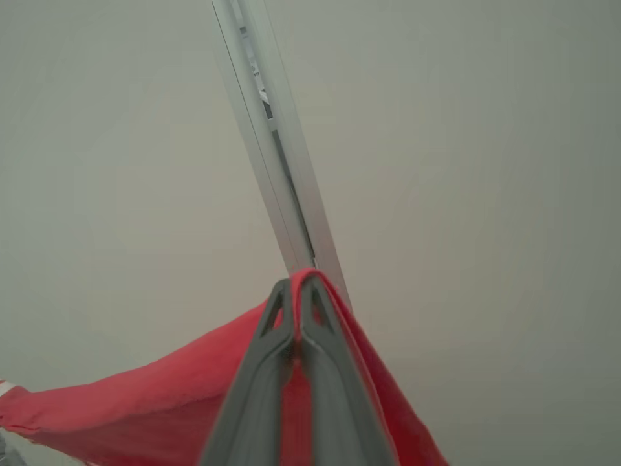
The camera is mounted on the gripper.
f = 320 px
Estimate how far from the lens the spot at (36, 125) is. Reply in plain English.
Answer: From where the picture was taken, the spot at (36, 125) is about 0.48 meters away.
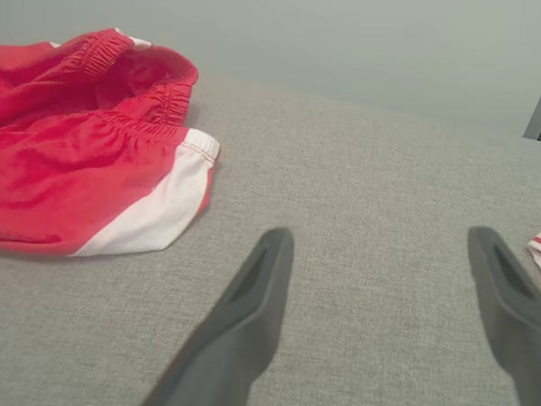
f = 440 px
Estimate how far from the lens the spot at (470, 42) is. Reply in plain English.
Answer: From where the picture was taken, the spot at (470, 42) is about 0.63 meters away.
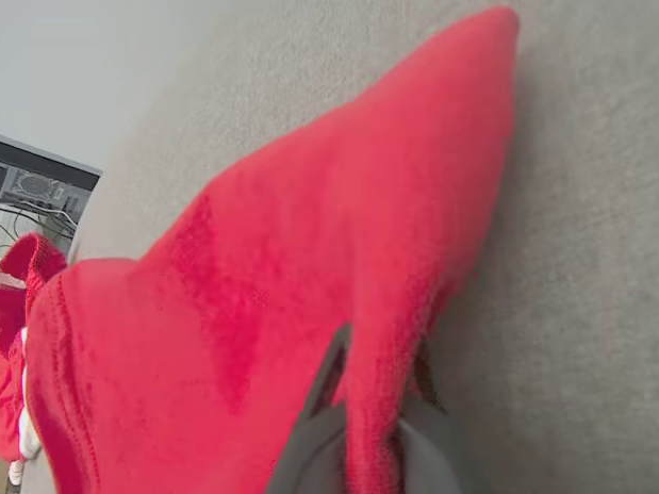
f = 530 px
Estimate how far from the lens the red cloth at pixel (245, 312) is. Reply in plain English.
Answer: From where the picture was taken, the red cloth at pixel (245, 312) is about 0.15 meters away.
